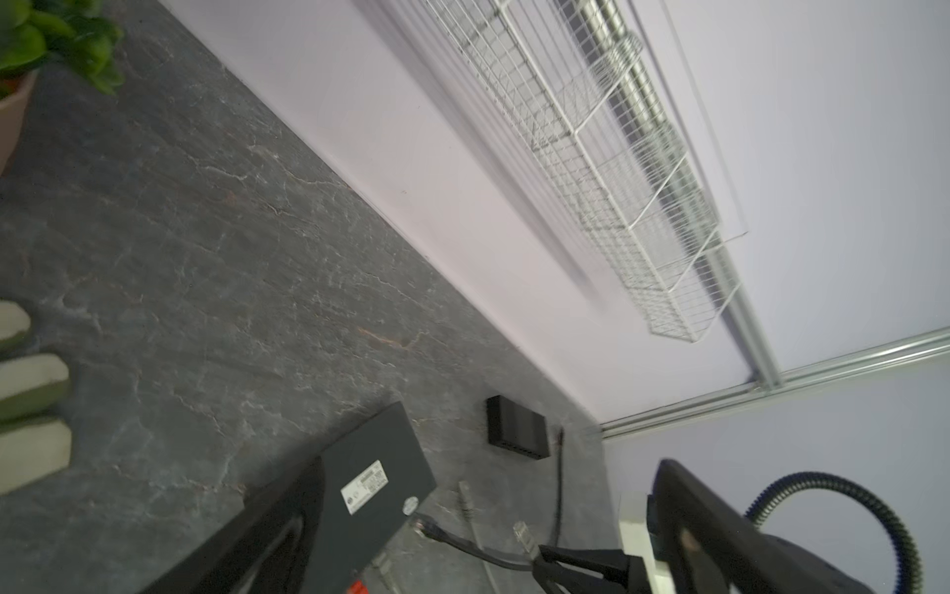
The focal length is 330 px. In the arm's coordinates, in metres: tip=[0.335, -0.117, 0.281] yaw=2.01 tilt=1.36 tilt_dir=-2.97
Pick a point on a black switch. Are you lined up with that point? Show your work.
Black switch: pixel (370, 463)
Spot straight below the gripper: (152, 575)
Gap right in the picture ≈ 0.122 m
Gap up in the picture ≈ 0.088 m
Picture right, in the arm's axes = (cos(yaw), sin(yaw)) = (cos(2.01), sin(2.01)) = (-0.425, 0.905)
Picture up, in the arm's axes = (-sin(yaw), cos(yaw)) = (-0.905, -0.425)
Move = gap right · picture right + gap up · picture up = 0.122 · (-0.425, 0.905) + 0.088 · (-0.905, -0.425) = (-0.131, 0.073) m
Target = tip + move = (0.335, -0.117) + (-0.131, 0.073) = (0.204, -0.044) m
Distance to move = √((-0.131)² + 0.073²) = 0.150 m
Lined up (within 0.02 m)? 0.150 ≥ 0.02, so no
